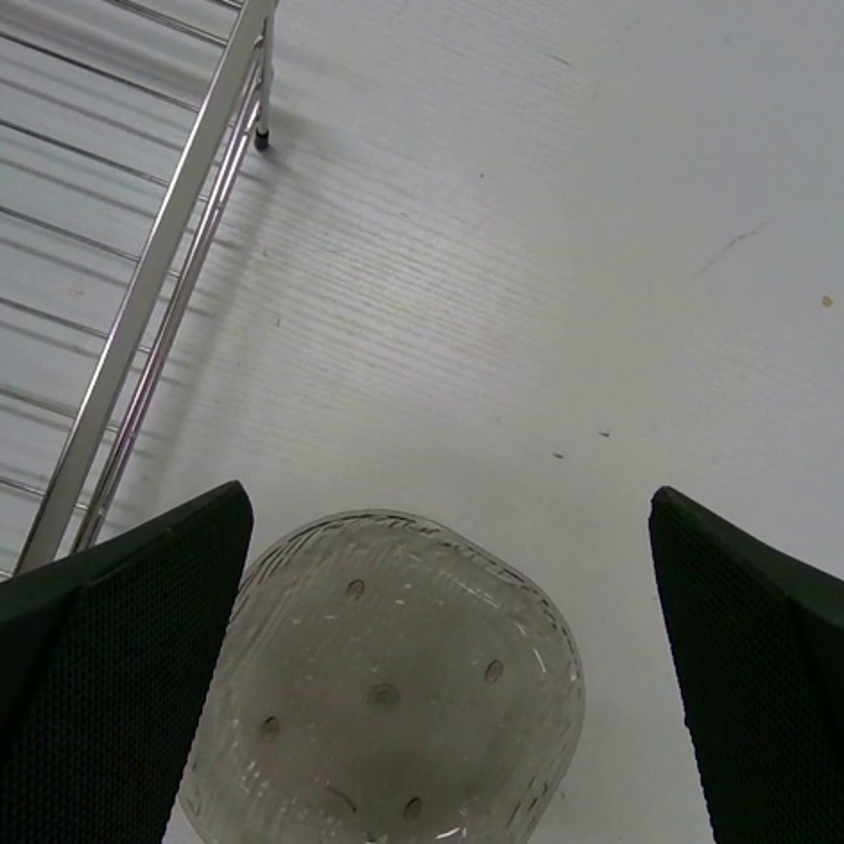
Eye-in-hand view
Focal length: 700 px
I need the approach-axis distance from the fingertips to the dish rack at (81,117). That'd be 0.188 m.
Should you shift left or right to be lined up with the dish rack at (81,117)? That's left.
